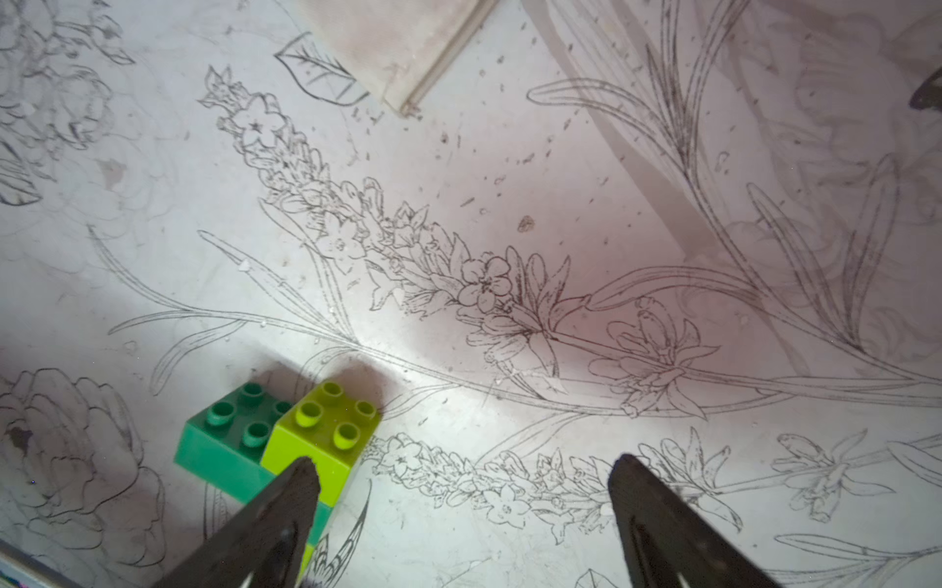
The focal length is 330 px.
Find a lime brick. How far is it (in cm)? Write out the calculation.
Pixel: (325, 429)
Endpoints: (281, 417), (358, 458)
Apparent size = √((358 - 281)² + (458 - 417)²) = 87 px
True size ≈ 3.1 cm
Depth = focal length × true size / apparent size = 330 × 3.1 / 87 = 11.8 cm
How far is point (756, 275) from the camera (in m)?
0.12
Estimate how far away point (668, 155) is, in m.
0.12
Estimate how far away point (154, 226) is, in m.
0.15
